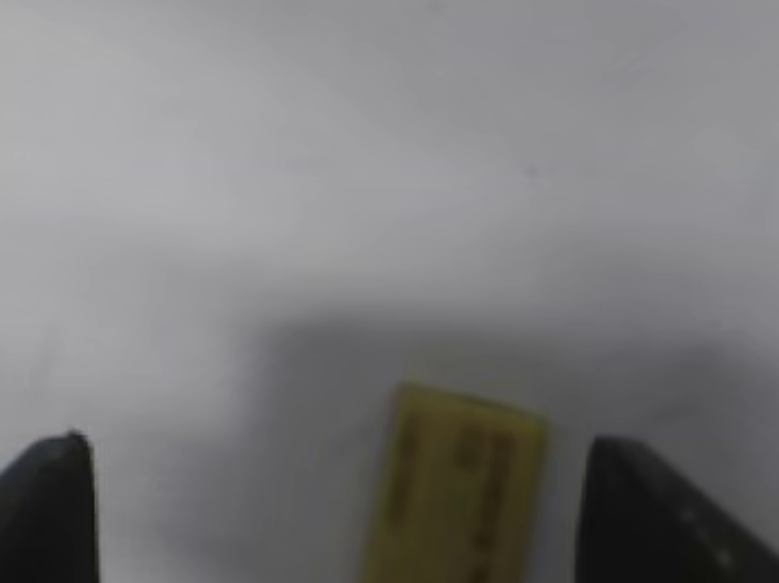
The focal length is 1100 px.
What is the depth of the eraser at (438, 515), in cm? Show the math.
Physical size ≈ 2.2 cm
Endpoints: (375, 502), (528, 534)
Size in pixels = √((528 − 375)² + (534 − 502)²) = 156 px
Distance from the camera = focal length × physical size / size in pixels = 1100 × 2.2 / 156 = 15.5 cm
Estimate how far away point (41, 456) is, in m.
0.111
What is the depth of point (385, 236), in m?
0.165
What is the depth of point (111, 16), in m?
0.172
